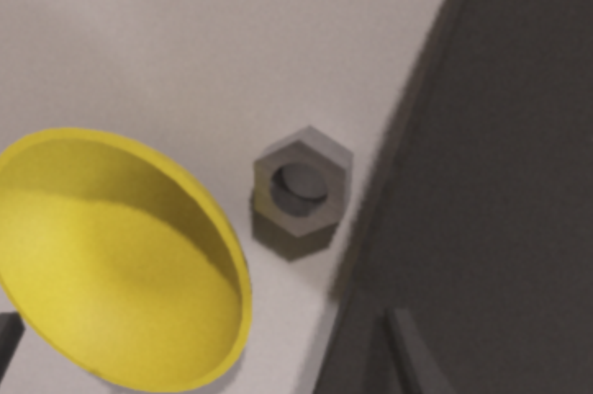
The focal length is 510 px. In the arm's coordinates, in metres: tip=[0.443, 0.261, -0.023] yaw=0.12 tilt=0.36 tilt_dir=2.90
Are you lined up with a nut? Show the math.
Nut: pixel (289, 201)
Spot straight below the gripper: (268, 217)
Error right in the picture ≈ 0.004 m
Error up in the picture ≈ 0.002 m
Picture right, in the arm's axes = (cos(yaw), sin(yaw)) = (cos(0.12), sin(0.12)) = (0.993, 0.120)
Picture up, in the arm's axes = (-sin(yaw), cos(yaw)) = (-0.120, 0.993)
Move = error right × picture right + error up × picture up = 0.004 × (0.993, 0.120) + 0.002 × (-0.120, 0.993) = (0.004, 0.002) m
New position = tip + move = (0.443, 0.261) + (0.004, 0.002) = (0.447, 0.263) m
Distance to move = √(0.004² + 0.002²) = 0.004 m
Lined up (within 0.02 m)? 0.004 < 0.02, so yes
